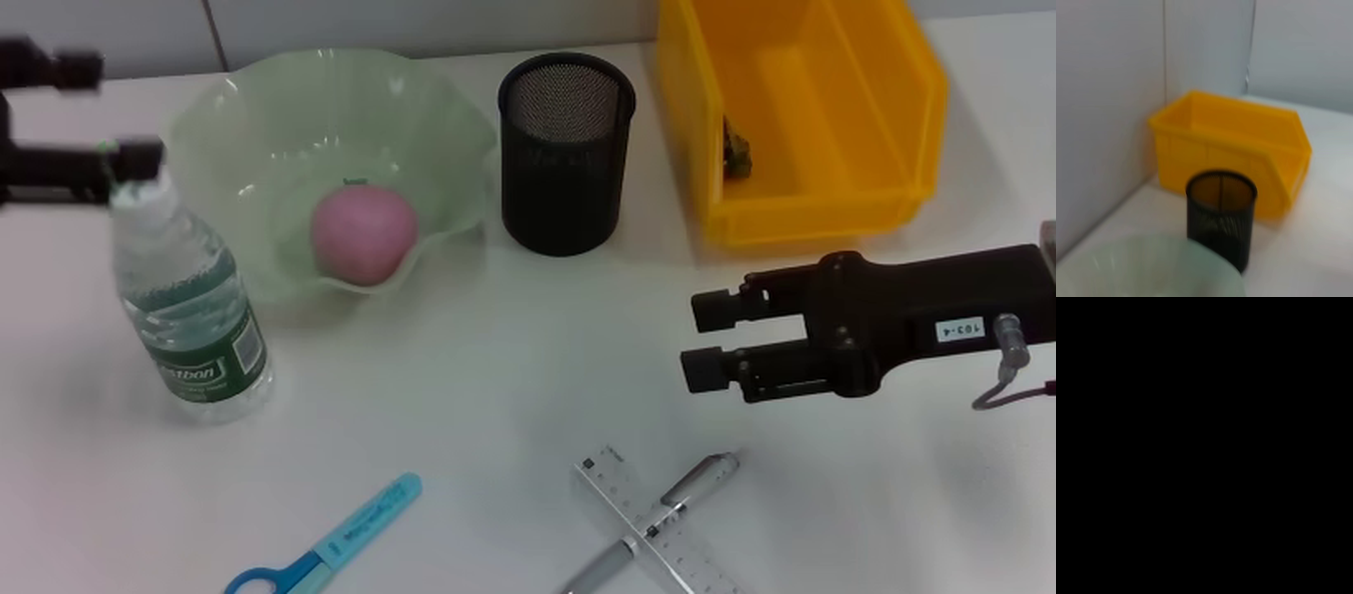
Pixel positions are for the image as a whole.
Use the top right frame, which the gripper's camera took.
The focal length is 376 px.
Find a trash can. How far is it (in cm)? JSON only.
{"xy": [1220, 226], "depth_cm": 41.1}
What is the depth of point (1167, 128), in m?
0.537
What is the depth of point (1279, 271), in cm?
46.7
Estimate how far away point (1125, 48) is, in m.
0.489
